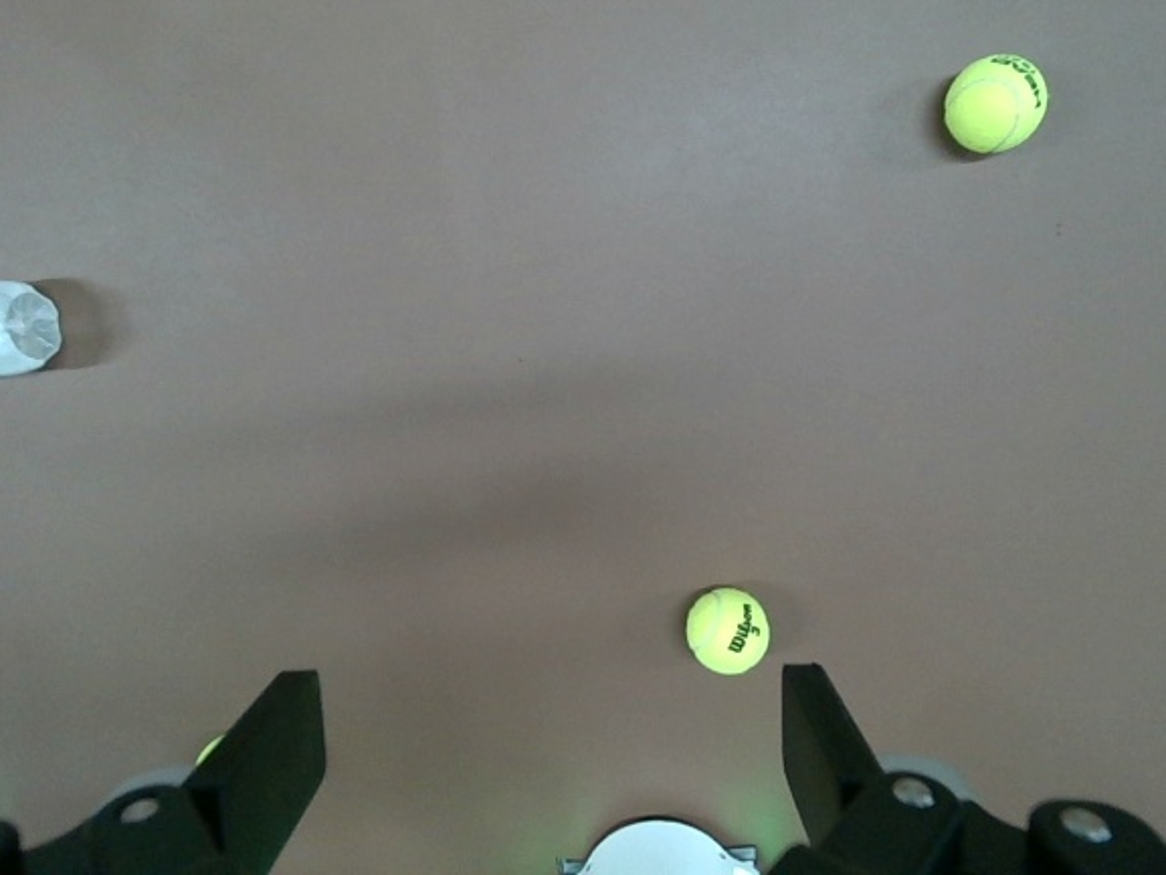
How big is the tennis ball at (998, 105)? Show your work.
Actual size ≈ 6.6 cm
Endpoints: (963, 71), (1029, 136)
Apparent size = √((1029 - 963)² + (136 - 71)²) = 93 px
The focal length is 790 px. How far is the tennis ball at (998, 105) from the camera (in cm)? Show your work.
Depth = focal length × actual size / apparent size = 790 × 6.6 / 93 = 56.1 cm
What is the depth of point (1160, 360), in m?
0.622
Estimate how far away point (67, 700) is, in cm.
72.9
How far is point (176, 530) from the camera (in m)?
0.690
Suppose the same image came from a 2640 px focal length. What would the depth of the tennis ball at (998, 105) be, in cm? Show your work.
Depth = focal length × actual size / apparent size = 2640 × 6.6 / 93 = 187.4 cm
